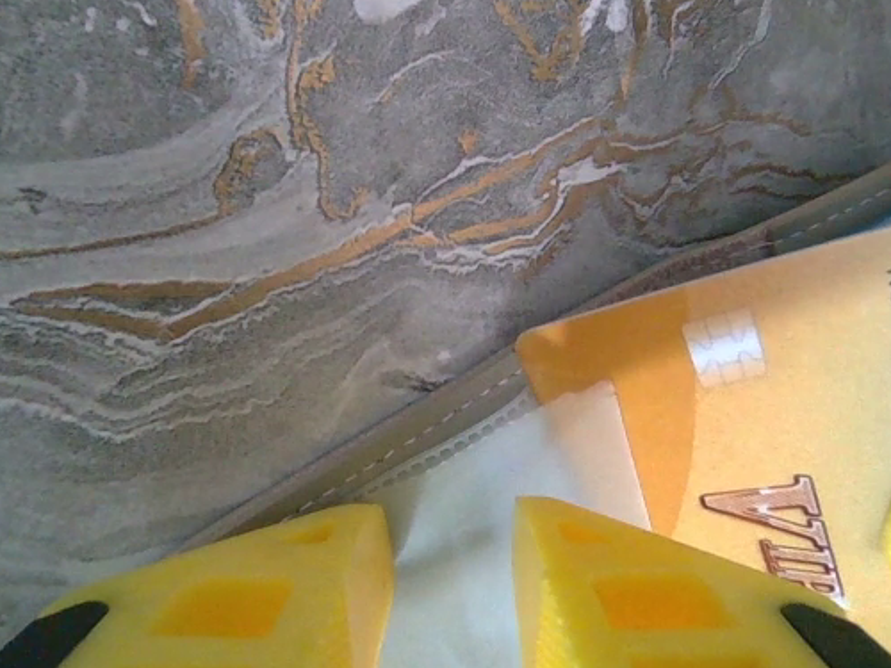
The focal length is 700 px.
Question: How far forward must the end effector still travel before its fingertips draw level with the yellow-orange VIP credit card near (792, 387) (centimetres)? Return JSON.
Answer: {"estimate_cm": 0.7}

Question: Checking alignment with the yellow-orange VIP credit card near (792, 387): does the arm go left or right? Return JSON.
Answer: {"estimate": "right"}

